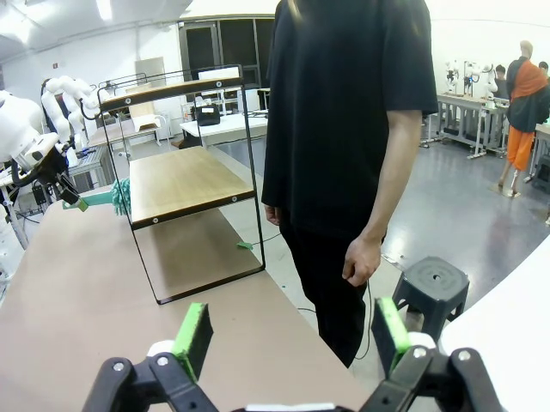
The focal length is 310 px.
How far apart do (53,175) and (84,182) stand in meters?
2.071

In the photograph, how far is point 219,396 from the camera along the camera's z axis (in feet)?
1.118

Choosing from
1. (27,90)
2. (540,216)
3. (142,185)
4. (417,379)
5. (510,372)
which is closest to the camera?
(417,379)

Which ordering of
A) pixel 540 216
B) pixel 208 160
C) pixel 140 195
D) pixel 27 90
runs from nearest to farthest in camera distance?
pixel 140 195, pixel 208 160, pixel 540 216, pixel 27 90

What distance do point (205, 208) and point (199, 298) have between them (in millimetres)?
162

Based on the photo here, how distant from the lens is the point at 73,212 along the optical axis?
904mm

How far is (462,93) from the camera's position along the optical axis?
378.5 centimetres

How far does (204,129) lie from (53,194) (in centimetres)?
155.7

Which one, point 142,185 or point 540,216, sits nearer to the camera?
point 142,185

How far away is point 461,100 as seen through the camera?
3.406 m

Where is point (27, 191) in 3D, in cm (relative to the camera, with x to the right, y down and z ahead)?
(-213.8, -20.3, 204.8)

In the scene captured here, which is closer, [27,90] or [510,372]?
[510,372]

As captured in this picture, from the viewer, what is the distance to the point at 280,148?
733mm

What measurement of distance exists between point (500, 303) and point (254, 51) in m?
7.306

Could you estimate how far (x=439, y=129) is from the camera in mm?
4412

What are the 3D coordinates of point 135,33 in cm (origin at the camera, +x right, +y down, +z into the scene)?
(-277.7, -360.0, 491.1)

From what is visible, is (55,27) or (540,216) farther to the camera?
(55,27)

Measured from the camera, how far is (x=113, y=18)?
410.7 cm

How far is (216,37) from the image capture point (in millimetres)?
5832

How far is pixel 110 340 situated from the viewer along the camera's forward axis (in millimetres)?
425

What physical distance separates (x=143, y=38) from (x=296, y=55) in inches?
239.88

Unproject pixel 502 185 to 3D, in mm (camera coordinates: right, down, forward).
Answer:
(2371, -310, 2625)

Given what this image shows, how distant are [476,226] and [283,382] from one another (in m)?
2.411
